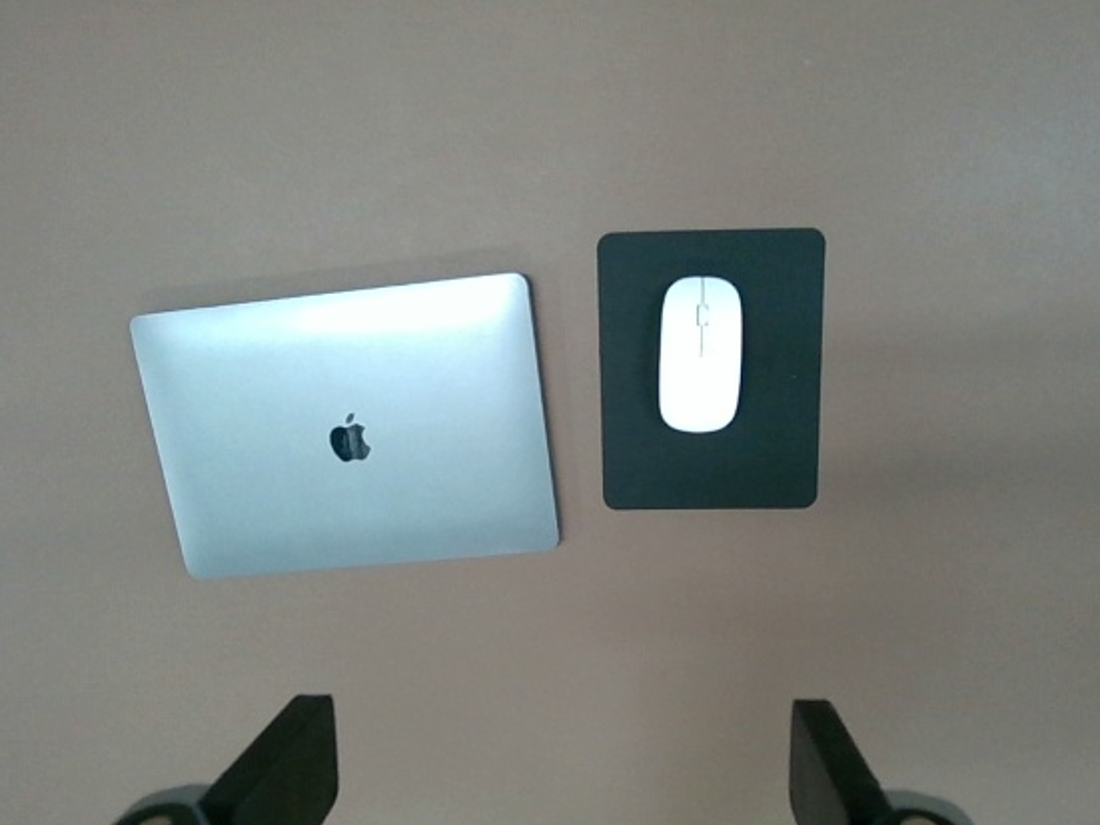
Q1. If the white mouse and the closed silver laptop were swept rightward together in the camera's view, which of the closed silver laptop or the white mouse would be at the back, liable to be bumped from behind?
A1. The closed silver laptop.

Q2. If objects are stored in an array ordered by image column, with index 0 at the left, which gets index 0: the white mouse or the closed silver laptop?
A2. The closed silver laptop.

